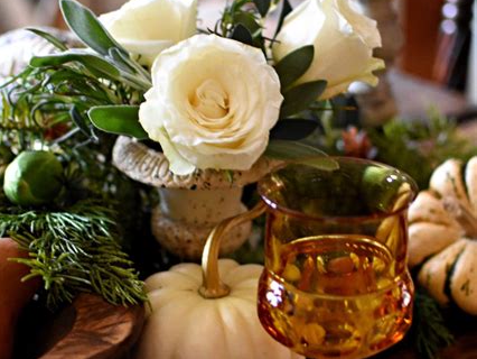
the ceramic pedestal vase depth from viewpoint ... 83.4 cm
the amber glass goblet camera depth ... 73.2 cm
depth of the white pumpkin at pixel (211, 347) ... 76.6 cm
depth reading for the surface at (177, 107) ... 73.8 cm
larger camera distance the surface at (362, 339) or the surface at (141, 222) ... the surface at (141, 222)
